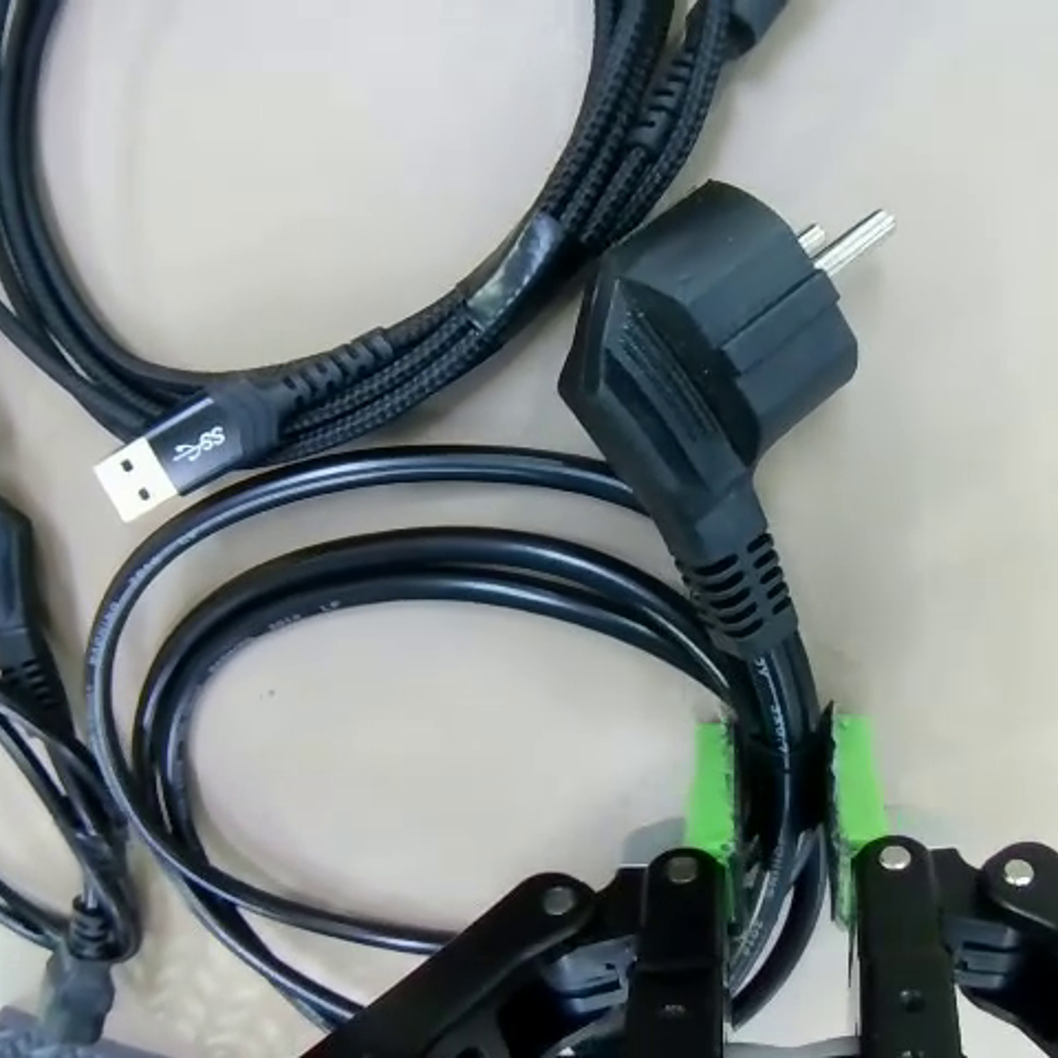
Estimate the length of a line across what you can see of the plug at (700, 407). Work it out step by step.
True size: about 3.4 cm
Opposite edges: (563, 374), (790, 429)
Size in pixels = sqrt((790 - 563)^2 + (429 - 374)^2) = 234 px
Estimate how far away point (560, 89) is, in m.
0.125
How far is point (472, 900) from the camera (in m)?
0.181
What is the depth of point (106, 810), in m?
0.177
